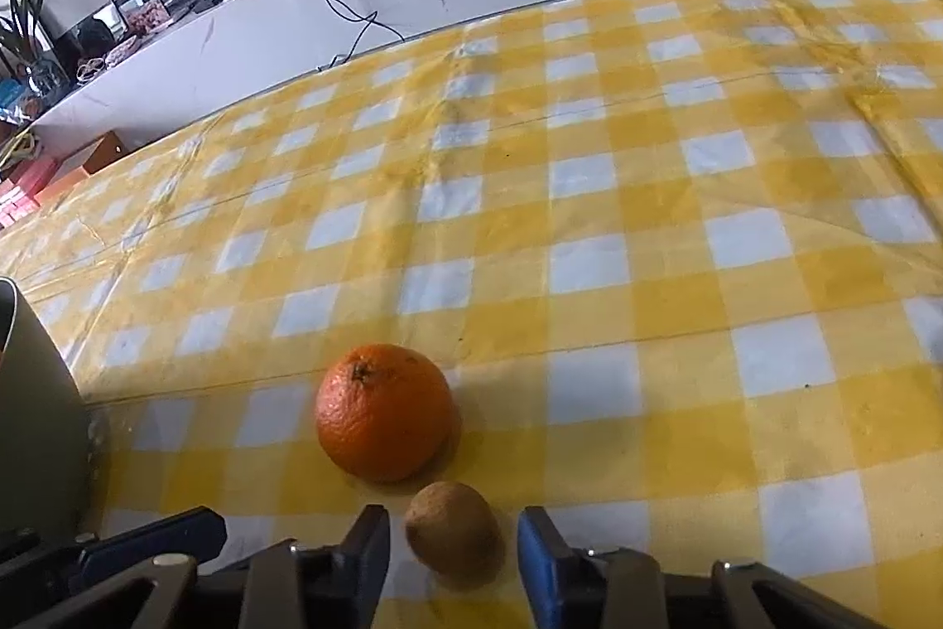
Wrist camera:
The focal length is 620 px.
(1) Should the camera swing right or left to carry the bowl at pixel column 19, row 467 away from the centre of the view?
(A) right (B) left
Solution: (A) right
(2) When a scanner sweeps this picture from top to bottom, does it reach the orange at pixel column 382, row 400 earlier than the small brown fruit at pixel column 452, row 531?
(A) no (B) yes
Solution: (B) yes
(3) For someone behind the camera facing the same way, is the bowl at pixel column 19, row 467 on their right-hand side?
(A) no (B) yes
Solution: (A) no
